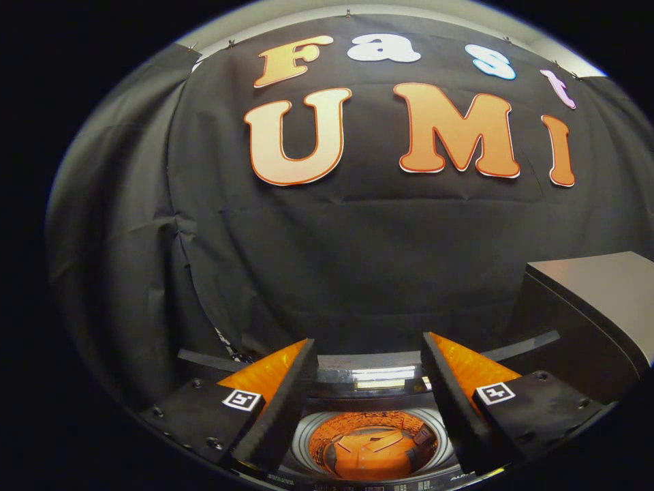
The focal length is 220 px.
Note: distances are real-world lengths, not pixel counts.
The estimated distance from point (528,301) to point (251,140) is 77 cm.
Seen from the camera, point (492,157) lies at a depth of 42 cm.
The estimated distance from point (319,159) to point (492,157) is 47 cm.
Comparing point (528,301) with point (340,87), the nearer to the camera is point (528,301).
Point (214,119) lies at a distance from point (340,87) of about 44 cm.
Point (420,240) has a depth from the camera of 53 cm.
